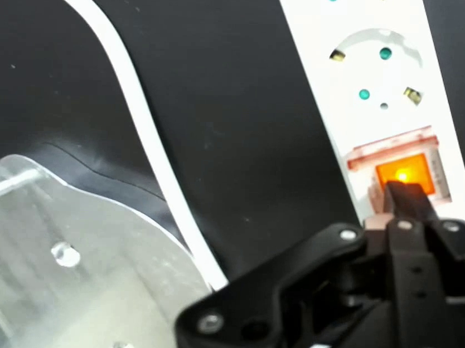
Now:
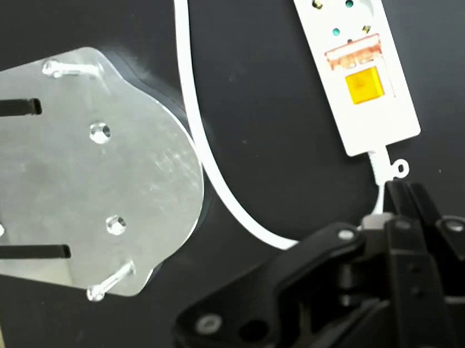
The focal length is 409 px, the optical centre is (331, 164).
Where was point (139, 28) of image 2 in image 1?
[71, 107]
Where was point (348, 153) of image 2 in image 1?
hidden
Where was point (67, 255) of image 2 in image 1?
out of view
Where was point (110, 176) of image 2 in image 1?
[95, 300]
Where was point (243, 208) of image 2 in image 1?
hidden
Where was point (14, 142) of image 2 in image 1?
out of view
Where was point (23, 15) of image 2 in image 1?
out of view
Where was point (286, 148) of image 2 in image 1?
[305, 217]
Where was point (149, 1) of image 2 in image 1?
[70, 70]
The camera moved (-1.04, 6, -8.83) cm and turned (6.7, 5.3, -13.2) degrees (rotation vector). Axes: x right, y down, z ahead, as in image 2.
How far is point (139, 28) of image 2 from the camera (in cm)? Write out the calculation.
Match in image 1: (71, 107)
Lens distortion: small
Corrected for the turn = (71, 107) rotated by (-6.7, -5.3, 13.2) degrees = (36, 88)
Shift in x = 36 - 139 = -103 px
Pixels from centre = 36 - 331 = -295 px
Depth = (focal length · move right - pixels from centre · move ahead) / shift = (409 · (-1.04) - (-295) · (-8.83)) / (-103) = (-425.36 - 2604.85) / (-103) = -3030.21 / (-103) = 29.4 cm
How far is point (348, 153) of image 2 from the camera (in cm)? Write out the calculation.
Match in image 1: hidden, so can't triangulate
Depth ≈ 28.8 cm
